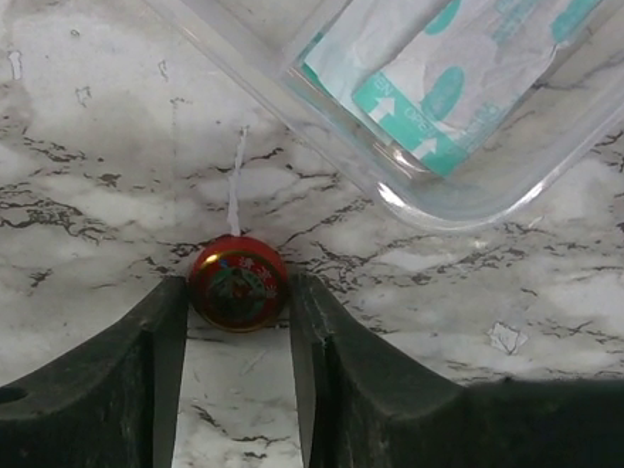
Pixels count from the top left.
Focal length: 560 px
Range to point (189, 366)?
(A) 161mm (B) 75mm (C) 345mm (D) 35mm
(A)

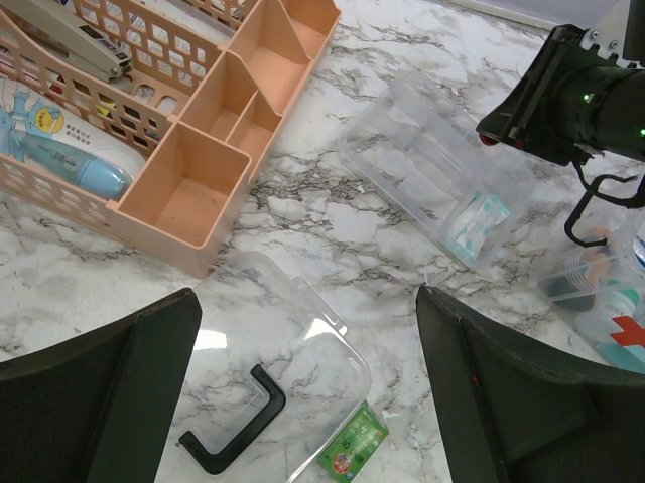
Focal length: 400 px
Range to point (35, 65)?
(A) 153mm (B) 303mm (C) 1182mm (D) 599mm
(B)

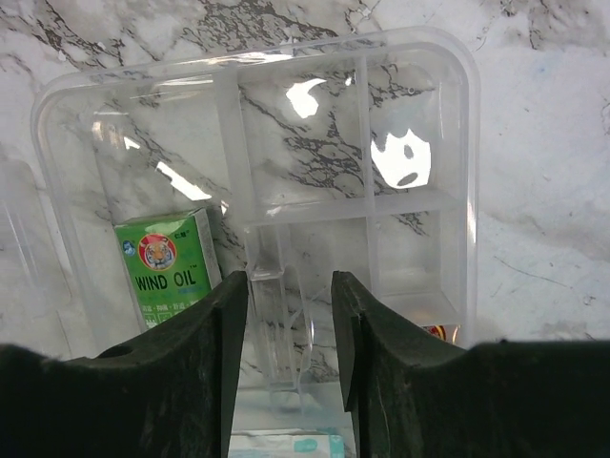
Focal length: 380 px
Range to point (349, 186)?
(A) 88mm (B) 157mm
(B)

